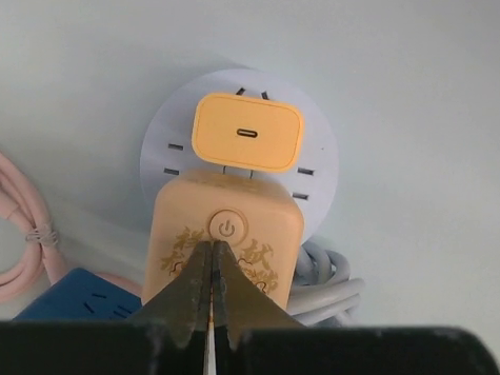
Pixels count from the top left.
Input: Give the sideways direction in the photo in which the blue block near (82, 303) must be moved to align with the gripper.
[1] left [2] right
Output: [2]
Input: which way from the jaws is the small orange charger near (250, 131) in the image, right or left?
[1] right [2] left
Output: [1]
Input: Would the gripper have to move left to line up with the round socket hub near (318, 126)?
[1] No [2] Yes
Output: [1]
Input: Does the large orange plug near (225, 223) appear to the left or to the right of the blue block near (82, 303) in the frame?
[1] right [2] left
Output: [1]
